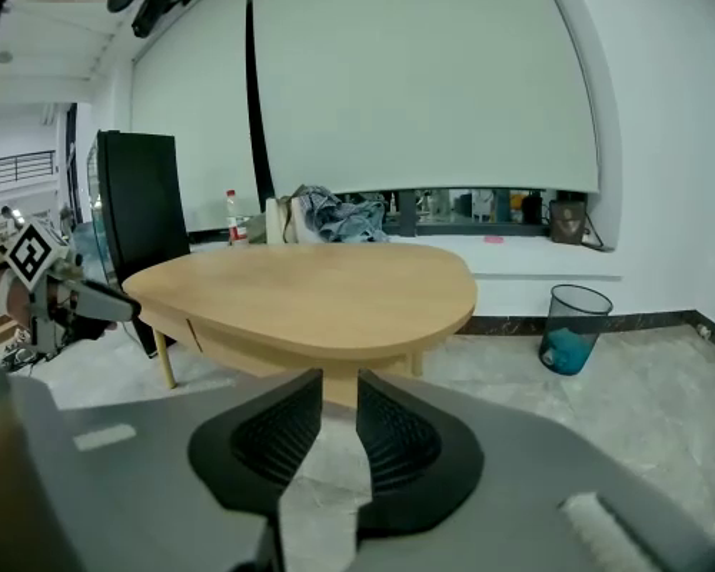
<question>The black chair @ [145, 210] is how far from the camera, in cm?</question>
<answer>Estimated at 66.1 centimetres.</answer>
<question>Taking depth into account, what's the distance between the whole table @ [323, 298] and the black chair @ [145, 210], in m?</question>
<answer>1.011 metres</answer>
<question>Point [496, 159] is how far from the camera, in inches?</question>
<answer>About 28.9 inches from the camera.</answer>
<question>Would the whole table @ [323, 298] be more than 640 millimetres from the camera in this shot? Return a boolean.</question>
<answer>false</answer>
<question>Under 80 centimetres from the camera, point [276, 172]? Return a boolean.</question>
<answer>false</answer>
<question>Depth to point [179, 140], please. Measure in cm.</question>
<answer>The camera is 109.6 centimetres from point [179, 140].</answer>
